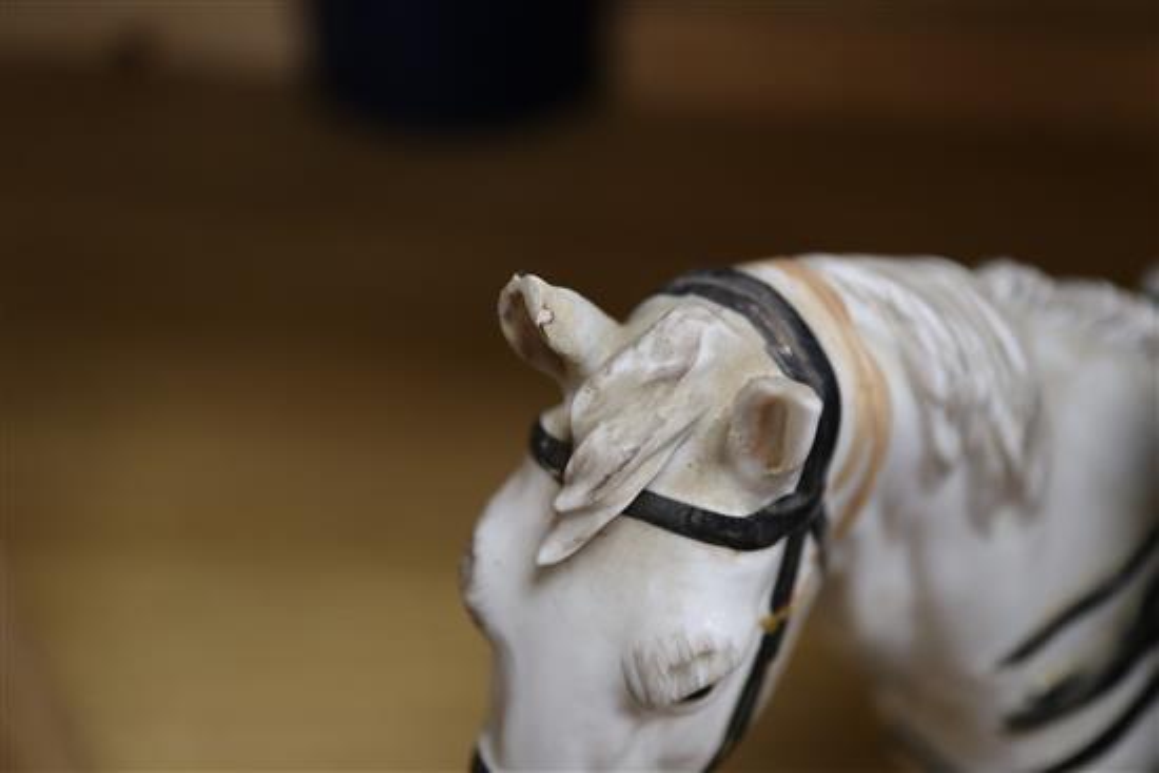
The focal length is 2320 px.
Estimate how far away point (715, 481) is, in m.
0.18
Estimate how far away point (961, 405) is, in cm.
19.9
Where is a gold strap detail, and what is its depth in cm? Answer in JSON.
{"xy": [862, 394], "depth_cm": 19.1}
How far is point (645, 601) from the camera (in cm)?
17.8
